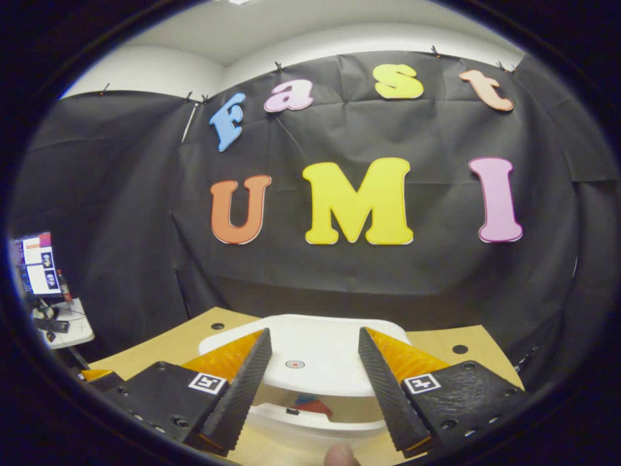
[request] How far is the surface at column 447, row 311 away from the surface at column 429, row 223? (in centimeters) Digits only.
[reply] 33.9
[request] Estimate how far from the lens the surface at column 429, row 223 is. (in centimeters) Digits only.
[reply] 53.0
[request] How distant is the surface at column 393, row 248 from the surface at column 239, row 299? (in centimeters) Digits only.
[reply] 67.1
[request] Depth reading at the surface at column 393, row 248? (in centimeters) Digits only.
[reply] 57.8
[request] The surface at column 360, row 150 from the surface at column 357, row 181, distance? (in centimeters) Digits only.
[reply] 12.3
